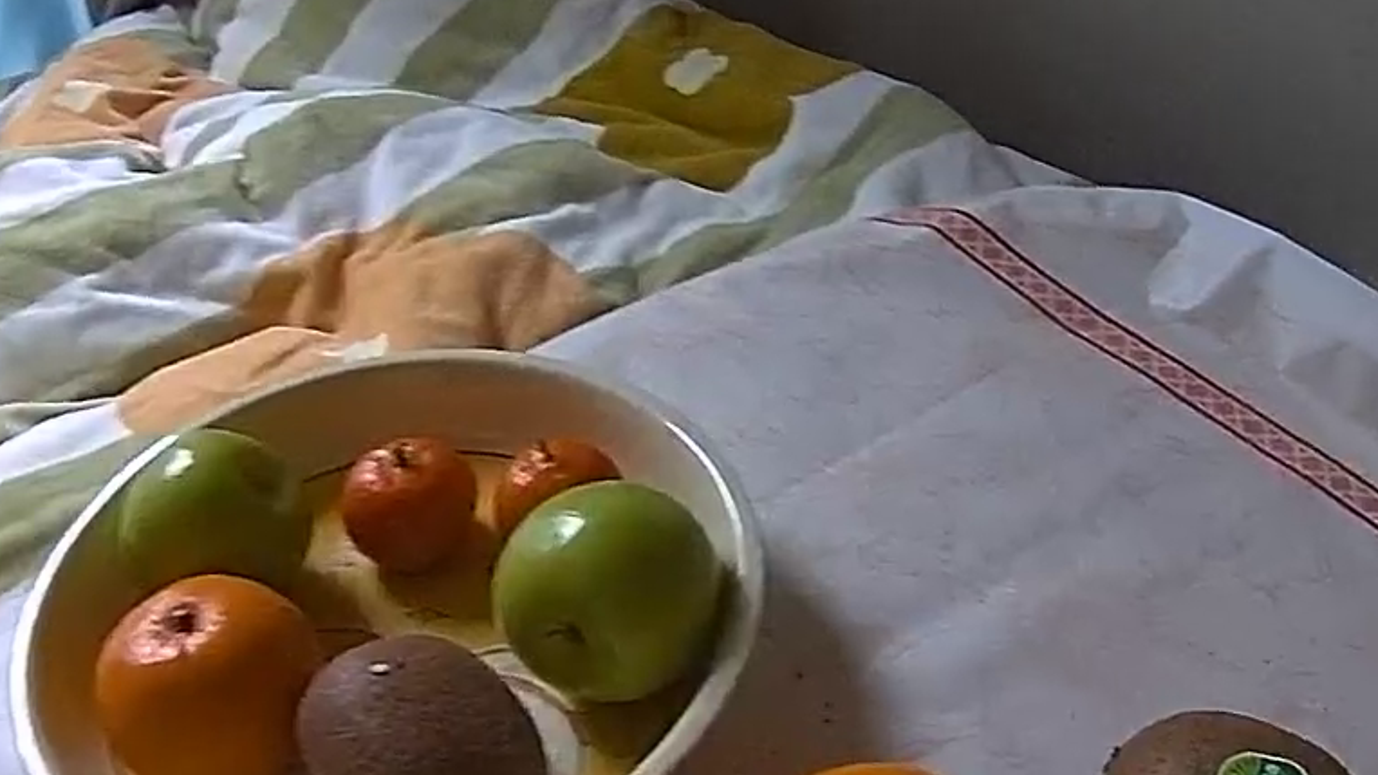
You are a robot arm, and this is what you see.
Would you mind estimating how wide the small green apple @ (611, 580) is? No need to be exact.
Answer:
5 centimeters.
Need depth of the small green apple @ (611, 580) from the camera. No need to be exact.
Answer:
31 centimeters.
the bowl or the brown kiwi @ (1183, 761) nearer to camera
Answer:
The brown kiwi.
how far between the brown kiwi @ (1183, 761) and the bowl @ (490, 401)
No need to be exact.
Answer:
23 centimeters.
